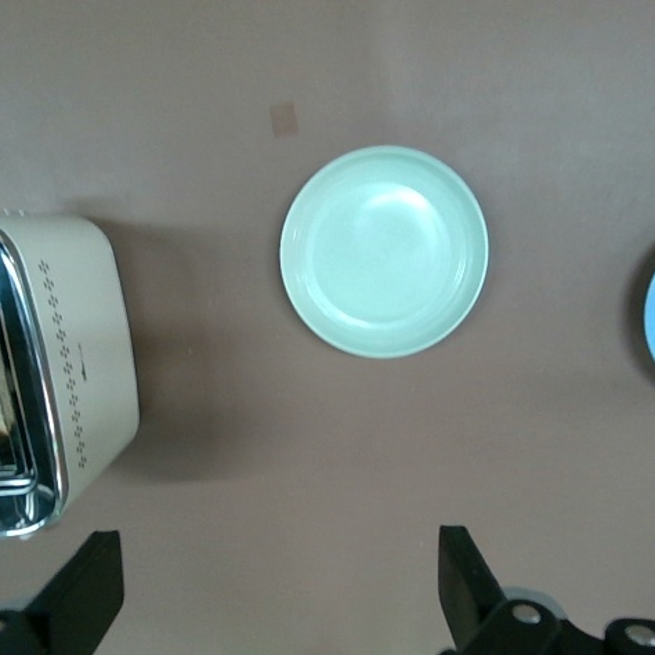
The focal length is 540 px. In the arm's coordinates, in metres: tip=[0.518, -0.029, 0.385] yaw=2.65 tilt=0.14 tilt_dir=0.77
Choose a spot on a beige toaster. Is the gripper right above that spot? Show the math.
Beige toaster: pixel (79, 347)
Going straight down, the gripper lands at: (324, 315)
Offset right in the picture ≈ -0.197 m
Offset up in the picture ≈ -0.005 m
Picture right, in the arm's axes = (cos(yaw), sin(yaw)) = (cos(2.65), sin(2.65)) = (-0.882, 0.472)
Picture up, in the arm's axes = (-sin(yaw), cos(yaw)) = (-0.472, -0.882)
Move = offset right × picture right + offset up × picture up = -0.197 × (-0.882, 0.472) + (-0.005) × (-0.472, -0.882) = (0.176, -0.089) m
Target = tip + move = (0.518, -0.029) + (0.176, -0.089) = (0.694, -0.118) m
Distance to move = √(0.176² + (-0.089)²) = 0.197 m
Lined up (within 0.02 m)? 0.197 ≥ 0.02, so no
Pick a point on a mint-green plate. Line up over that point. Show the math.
Mint-green plate: pixel (383, 252)
Going straight down, the gripper lands at: (324, 315)
Offset right in the picture ≈ 0.059 m
Offset up in the picture ≈ 0.062 m
Picture right, in the arm's axes = (cos(yaw), sin(yaw)) = (cos(2.65), sin(2.65)) = (-0.882, 0.472)
Picture up, in the arm's axes = (-sin(yaw), cos(yaw)) = (-0.472, -0.882)
Move = offset right × picture right + offset up × picture up = 0.059 × (-0.882, 0.472) + 0.062 × (-0.472, -0.882) = (-0.081, -0.027) m
Target = tip + move = (0.518, -0.029) + (-0.081, -0.027) = (0.437, -0.056) m
Distance to move = √((-0.081)² + (-0.027)²) = 0.085 m
Already lined up (within 0.02 m)? 0.085 ≥ 0.02, so no
